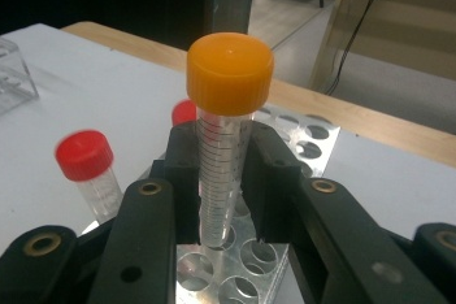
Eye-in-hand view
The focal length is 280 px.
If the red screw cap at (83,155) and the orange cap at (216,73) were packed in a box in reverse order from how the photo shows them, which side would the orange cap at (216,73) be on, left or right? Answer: left
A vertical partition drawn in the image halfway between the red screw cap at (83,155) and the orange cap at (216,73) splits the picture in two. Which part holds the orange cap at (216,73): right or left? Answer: right
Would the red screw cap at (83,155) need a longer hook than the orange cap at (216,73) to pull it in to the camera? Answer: yes
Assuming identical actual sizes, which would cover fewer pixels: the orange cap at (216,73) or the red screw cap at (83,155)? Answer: the red screw cap
